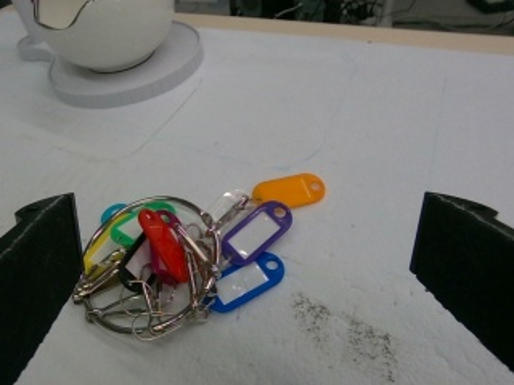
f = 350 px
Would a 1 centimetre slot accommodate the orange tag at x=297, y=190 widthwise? no
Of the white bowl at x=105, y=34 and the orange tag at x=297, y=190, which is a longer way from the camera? the white bowl
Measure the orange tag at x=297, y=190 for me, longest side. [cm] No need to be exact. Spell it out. five centimetres
